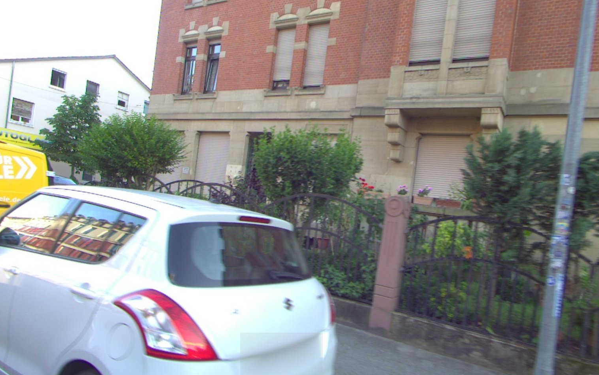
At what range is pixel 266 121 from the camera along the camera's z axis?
14084 millimetres

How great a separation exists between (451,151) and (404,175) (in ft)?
4.49

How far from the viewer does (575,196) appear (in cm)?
379

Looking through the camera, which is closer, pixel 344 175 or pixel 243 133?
pixel 344 175

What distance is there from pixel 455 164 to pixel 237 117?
8.09 metres

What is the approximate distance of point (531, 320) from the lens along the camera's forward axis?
5.52m

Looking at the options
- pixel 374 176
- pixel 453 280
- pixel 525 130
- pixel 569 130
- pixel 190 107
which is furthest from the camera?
pixel 190 107

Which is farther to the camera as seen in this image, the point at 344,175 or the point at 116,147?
the point at 116,147

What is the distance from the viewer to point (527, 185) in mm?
4119

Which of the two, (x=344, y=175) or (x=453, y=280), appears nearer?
(x=453, y=280)

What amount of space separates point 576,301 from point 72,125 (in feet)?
101

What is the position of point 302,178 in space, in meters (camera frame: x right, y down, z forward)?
(0.04, -0.12, 5.93)

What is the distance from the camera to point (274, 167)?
6.05 meters

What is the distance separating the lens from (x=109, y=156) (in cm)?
780

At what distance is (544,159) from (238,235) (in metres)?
3.84

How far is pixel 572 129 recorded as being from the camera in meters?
3.81

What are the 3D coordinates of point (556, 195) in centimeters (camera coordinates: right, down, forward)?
(285, 8, 417)

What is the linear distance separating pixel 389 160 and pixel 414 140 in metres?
0.86

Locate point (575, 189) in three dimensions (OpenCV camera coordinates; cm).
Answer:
(277, 2, 377)

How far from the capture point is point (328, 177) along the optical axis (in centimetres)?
575

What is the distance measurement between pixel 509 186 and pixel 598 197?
0.83 m

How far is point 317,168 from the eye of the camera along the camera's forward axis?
5888 mm

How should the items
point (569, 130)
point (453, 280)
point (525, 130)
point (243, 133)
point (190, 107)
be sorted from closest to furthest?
1. point (569, 130)
2. point (525, 130)
3. point (453, 280)
4. point (243, 133)
5. point (190, 107)
